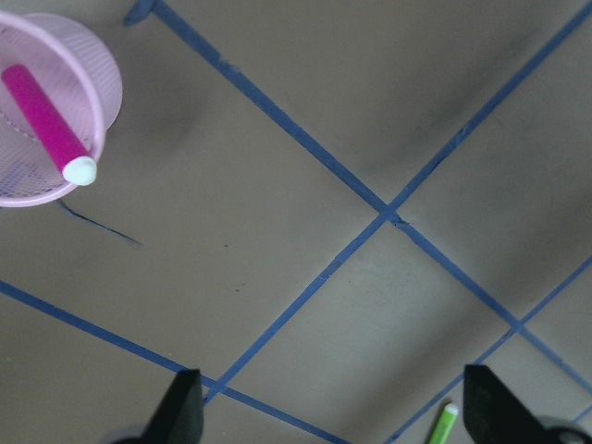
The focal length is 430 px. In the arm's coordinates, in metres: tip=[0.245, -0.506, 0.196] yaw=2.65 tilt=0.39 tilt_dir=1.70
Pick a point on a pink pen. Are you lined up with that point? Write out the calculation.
Pink pen: at (65, 148)
Spot straight below the gripper: (252, 191)
Gap right in the image ~ -0.099 m
Gap up in the image ~ 0.068 m
Image right, in the arm's axes = (cos(yaw), sin(yaw)) = (cos(2.65), sin(2.65)) = (-0.882, 0.472)
Image up, in the arm's axes = (-sin(yaw), cos(yaw)) = (-0.472, -0.882)
Move = gap right * image right + gap up * image up = -0.099 * (-0.882, 0.472) + 0.068 * (-0.472, -0.882) = (0.055, -0.107) m
Target = tip + move = (0.245, -0.506) + (0.055, -0.107) = (0.300, -0.613) m
Length of the move = sqrt(0.055**2 + (-0.107)**2) = 0.120 m
Lined up (within 0.02 m)? 0.120 >= 0.02, so no
